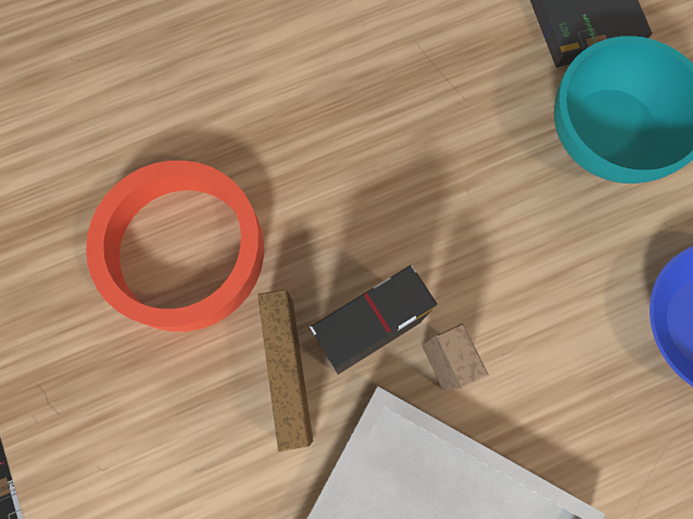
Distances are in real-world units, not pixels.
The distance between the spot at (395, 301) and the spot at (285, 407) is 7.9 cm.
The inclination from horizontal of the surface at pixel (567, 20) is 0 deg.
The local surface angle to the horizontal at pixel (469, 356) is 0 deg.
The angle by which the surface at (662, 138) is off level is 43 deg.
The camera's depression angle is 77 deg.
